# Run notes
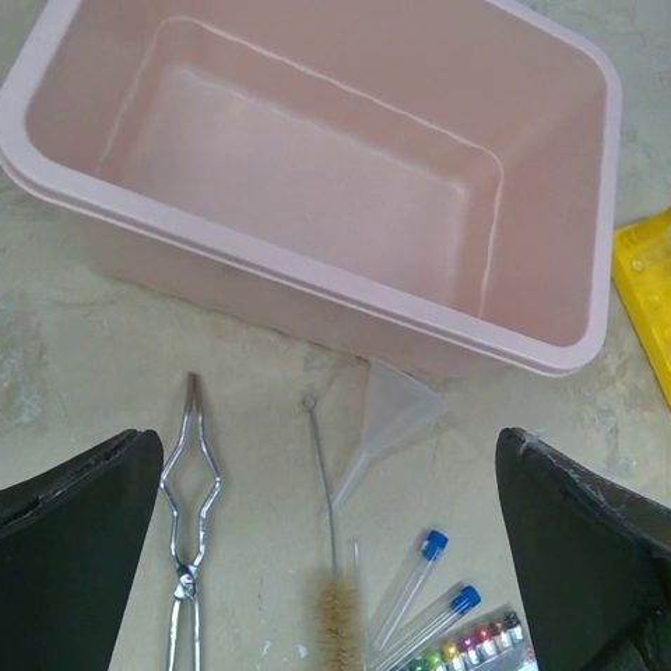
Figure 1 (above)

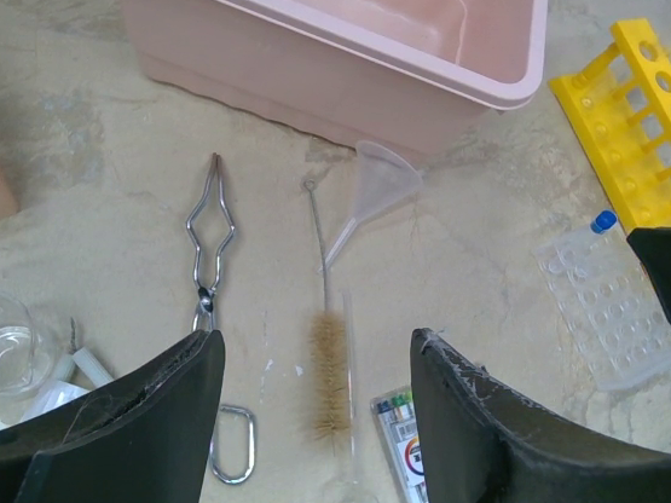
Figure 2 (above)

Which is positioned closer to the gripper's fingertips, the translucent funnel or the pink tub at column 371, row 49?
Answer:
the pink tub
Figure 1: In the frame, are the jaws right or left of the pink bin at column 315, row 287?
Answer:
right
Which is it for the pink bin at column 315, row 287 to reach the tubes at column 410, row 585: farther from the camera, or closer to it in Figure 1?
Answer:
farther
